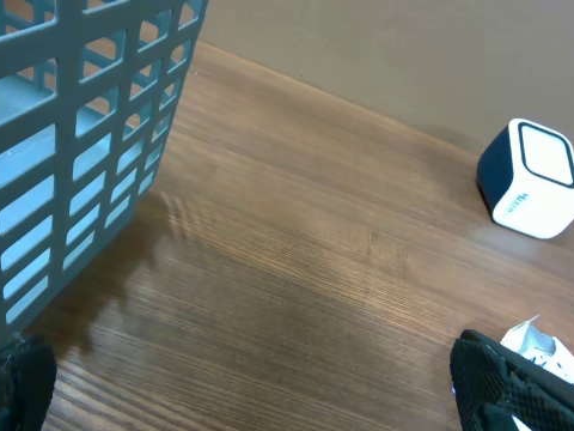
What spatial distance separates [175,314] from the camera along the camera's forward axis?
0.249m

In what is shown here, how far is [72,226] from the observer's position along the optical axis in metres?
0.169

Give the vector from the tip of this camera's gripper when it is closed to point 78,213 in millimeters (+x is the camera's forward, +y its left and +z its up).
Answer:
(75, 87, 35)

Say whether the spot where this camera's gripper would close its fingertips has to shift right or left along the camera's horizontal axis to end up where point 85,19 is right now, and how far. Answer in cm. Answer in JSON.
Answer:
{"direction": "left", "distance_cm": 5.0}

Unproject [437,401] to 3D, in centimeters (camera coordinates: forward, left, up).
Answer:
(27.5, -10.3, -12.8)

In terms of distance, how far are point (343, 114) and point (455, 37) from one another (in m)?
0.169

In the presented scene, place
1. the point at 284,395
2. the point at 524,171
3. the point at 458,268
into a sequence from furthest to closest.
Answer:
1. the point at 524,171
2. the point at 458,268
3. the point at 284,395

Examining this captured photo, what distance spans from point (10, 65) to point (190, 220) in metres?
0.225

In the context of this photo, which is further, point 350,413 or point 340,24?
point 340,24

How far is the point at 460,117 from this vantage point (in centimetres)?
58.6

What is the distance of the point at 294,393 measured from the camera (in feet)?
0.793

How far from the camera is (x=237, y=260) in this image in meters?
0.300

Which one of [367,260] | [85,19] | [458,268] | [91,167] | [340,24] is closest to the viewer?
[85,19]

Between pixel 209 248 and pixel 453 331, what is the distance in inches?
8.27

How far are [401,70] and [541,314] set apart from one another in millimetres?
353

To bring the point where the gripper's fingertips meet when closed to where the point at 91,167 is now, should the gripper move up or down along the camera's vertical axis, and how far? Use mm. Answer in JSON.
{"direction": "up", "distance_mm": 54}

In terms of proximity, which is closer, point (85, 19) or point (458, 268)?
point (85, 19)

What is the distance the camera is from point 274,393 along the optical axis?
0.237m

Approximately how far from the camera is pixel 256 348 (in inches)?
9.96

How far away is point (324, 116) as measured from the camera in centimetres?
53.0

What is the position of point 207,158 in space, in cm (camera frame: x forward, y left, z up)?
(37.8, 7.9, 5.6)

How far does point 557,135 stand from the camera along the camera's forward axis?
50.0cm

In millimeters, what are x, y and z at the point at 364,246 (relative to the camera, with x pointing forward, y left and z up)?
(365, -70, -28)

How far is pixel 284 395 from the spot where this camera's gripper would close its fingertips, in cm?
16.2

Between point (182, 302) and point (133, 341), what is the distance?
42mm

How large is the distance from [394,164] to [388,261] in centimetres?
17.7

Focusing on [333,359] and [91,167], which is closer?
[91,167]
